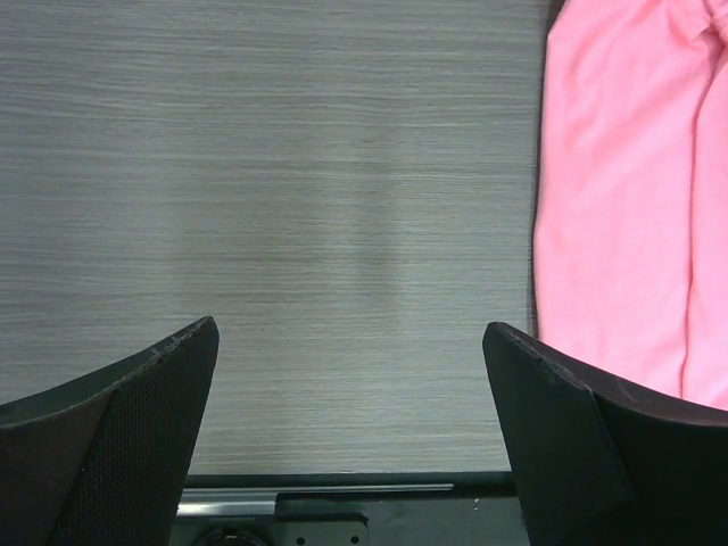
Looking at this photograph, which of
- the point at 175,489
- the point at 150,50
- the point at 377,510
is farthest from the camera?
the point at 377,510

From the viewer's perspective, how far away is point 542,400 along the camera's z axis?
105mm

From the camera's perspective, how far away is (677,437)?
0.200ft

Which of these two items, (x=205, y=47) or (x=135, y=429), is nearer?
(x=135, y=429)

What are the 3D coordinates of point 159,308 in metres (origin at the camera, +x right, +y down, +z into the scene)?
(-0.146, 0.024, 0.317)

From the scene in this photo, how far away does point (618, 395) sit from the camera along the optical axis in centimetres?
8.3

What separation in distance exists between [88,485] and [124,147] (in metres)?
0.289

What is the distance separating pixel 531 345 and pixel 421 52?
268mm

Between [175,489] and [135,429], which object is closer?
[135,429]

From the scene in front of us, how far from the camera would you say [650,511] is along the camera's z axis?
0.225 feet

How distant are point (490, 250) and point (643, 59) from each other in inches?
7.01

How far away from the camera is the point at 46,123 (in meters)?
0.303

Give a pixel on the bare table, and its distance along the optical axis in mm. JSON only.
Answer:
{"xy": [284, 228], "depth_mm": 319}

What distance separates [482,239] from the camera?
328 millimetres

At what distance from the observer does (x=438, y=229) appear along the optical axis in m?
0.326

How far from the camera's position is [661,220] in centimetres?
33.2

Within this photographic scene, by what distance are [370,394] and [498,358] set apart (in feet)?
0.683

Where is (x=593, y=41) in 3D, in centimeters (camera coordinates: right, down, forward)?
(16.5, -16.9, 32.0)
